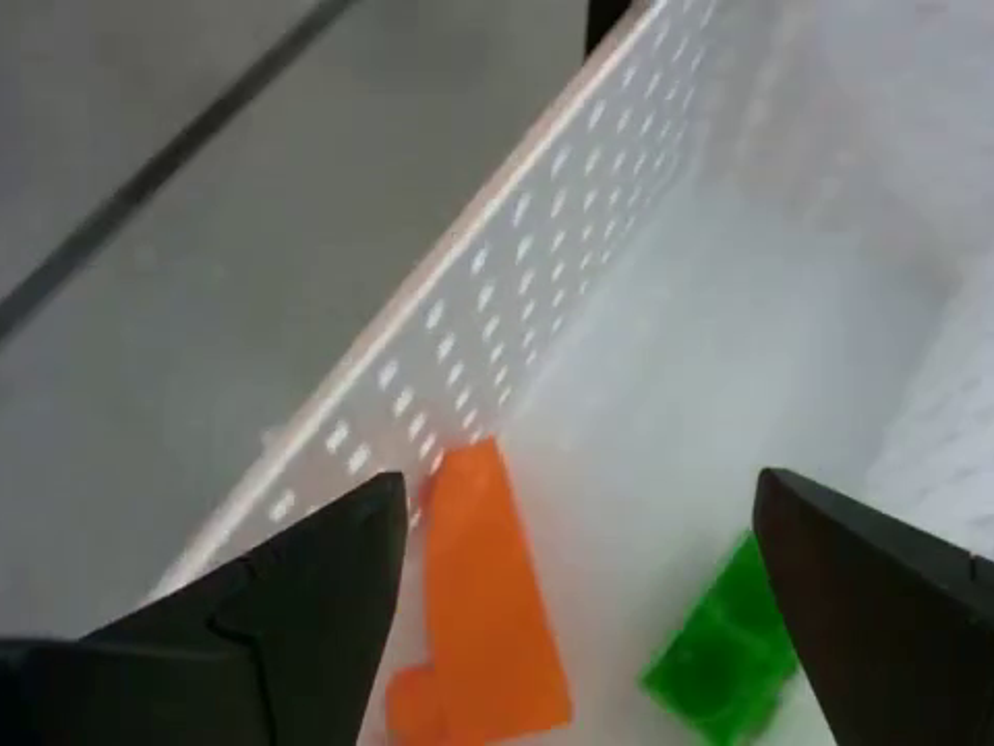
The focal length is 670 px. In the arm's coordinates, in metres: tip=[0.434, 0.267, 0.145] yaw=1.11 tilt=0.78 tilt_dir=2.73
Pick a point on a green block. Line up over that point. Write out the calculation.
Green block: at (727, 664)
Going straight down, the gripper lands at: (575, 603)
Error right in the picture ≈ 0.046 m
Error up in the picture ≈ -0.022 m
Picture right, in the arm's axes = (cos(yaw), sin(yaw)) = (cos(1.11), sin(1.11)) = (0.445, 0.896)
Picture up, in the arm's axes = (-sin(yaw), cos(yaw)) = (-0.896, 0.445)
Move = error right · picture right + error up · picture up = 0.046 · (0.445, 0.896) + (-0.022) · (-0.896, 0.445) = (0.040, 0.031) m
Target = tip + move = (0.434, 0.267) + (0.040, 0.031) = (0.474, 0.298) m
Distance to move = √(0.040² + 0.031²) = 0.051 m
Lined up to begin with (within 0.02 m)? 0.051 ≥ 0.02, so no
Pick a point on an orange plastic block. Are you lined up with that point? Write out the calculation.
Orange plastic block: at (491, 680)
Going straight down, the gripper lands at: (575, 603)
Error right in the picture ≈ -0.027 m
Error up in the picture ≈ -0.026 m
Picture right, in the arm's axes = (cos(yaw), sin(yaw)) = (cos(1.11), sin(1.11)) = (0.445, 0.896)
Picture up, in the arm's axes = (-sin(yaw), cos(yaw)) = (-0.896, 0.445)
Move = error right · picture right + error up · picture up = -0.027 · (0.445, 0.896) + (-0.026) · (-0.896, 0.445) = (0.011, -0.036) m
Target = tip + move = (0.434, 0.267) + (0.011, -0.036) = (0.445, 0.231) m
Distance to move = √(0.011² + (-0.036)²) = 0.038 m
Lined up (within 0.02 m)? 0.038 ≥ 0.02, so no
